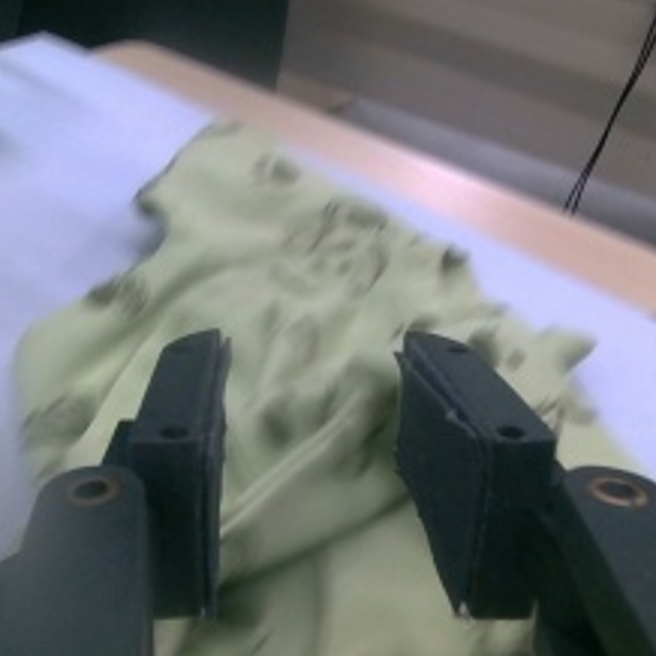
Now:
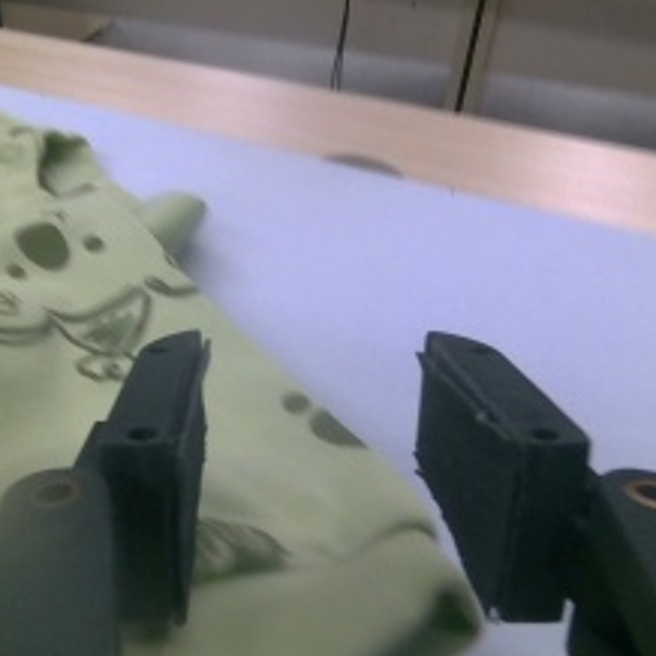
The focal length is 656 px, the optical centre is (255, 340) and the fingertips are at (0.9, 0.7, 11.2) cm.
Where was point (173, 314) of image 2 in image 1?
[576, 435]
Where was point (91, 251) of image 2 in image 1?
[510, 366]
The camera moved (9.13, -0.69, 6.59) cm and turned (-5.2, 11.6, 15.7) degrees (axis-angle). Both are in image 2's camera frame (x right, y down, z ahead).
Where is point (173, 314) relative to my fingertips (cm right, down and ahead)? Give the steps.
Match in image 1: (576, 435)
Lens distortion: small
Without the rotation = (576, 435) rotated by (5.2, -11.6, -15.7) degrees = (429, 305)
Shift in x = 429 - 173 = 256 px
Pixels from centre = 429 - 255 = 174 px
Depth = (focal length * move right - pixels from centre * move ahead) / shift = (656 * 9.13 - 174 * 6.59) / 256 = (5989.28 - 1146.66) / 256 = 4842.62 / 256 = 18.9 cm
Right of the camera = (x - centre x) * depth / focal length = (173 - 255) * 18.9 / 656 = -2.4 cm
Down from the camera = (y - centre y) * depth / focal length = (314 - 340) * 18.9 / 656 = -0.7 cm
From the fingertips = (right, down, depth) - fingertips = (-2.4, -0.7, 18.9) - (0.9, 0.7, 11.2) = (-3.3, -1.4, 7.7) cm
Between the fingers? no
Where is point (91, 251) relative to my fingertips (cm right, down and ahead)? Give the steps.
Match in image 1: (510, 366)
Lens distortion: small
Without the rotation = (510, 366) rotated by (5.2, -11.6, -15.7) degrees = (359, 258)
Shift in x = 359 - 91 = 268 px
Pixels from centre = 359 - 255 = 104 px
Depth = (focal length * move right - pixels from centre * move ahead) / shift = (656 * 9.13 - 104 * 6.59) / 268 = (5989.28 - 685.36) / 268 = 5303.92 / 268 = 19.8 cm
Right of the camera = (x - centre x) * depth / focal length = (91 - 255) * 19.8 / 656 = -5.0 cm
Down from the camera = (y - centre y) * depth / focal length = (251 - 340) * 19.8 / 656 = -2.7 cm
From the fingertips = (right, down, depth) - fingertips = (-5.0, -2.7, 19.8) - (0.9, 0.7, 11.2) = (-5.9, -3.4, 8.6) cm
Between the fingers? no
